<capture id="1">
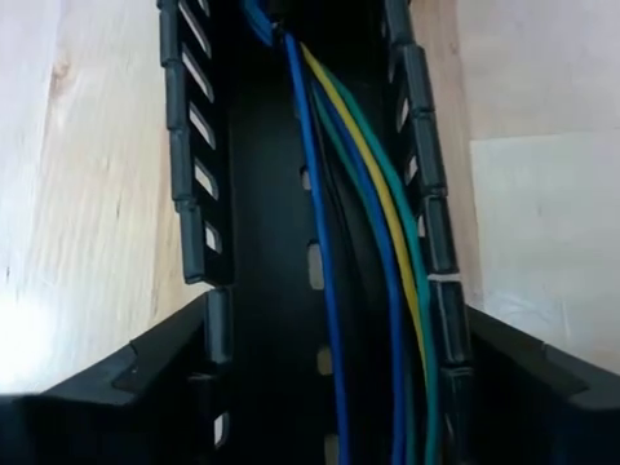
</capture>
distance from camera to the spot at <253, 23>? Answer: I'd say 11.4 cm.
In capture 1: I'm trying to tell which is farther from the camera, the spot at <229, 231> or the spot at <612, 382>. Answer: That's the spot at <229, 231>.
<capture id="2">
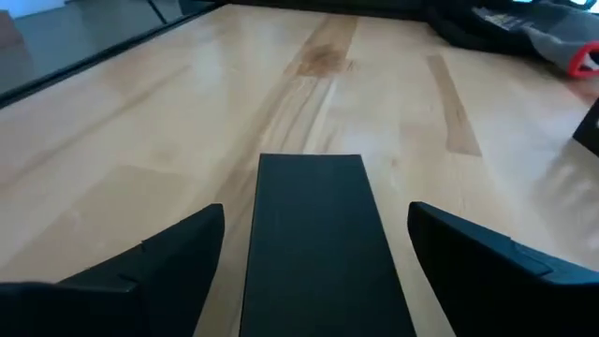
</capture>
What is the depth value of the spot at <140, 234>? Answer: Roughly 13.6 cm.
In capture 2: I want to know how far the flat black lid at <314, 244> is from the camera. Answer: The flat black lid at <314, 244> sits about 9.9 cm away.
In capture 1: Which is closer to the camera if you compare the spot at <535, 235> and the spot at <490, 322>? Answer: That's the spot at <490, 322>.
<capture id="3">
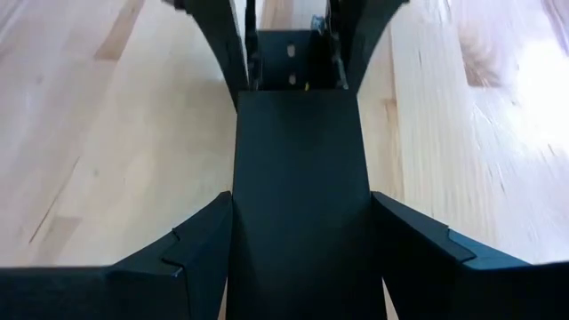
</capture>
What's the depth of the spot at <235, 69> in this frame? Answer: Somewhere near 13.5 cm.
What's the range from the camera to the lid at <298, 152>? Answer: 10.4 cm, roughly.
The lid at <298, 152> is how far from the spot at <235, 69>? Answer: That's roughly 5.7 cm.
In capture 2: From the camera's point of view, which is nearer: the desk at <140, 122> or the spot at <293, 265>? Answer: The spot at <293, 265>, I think.
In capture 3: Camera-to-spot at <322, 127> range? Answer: The depth is 10.9 cm.
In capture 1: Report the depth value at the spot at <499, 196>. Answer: About 11.6 cm from the camera.
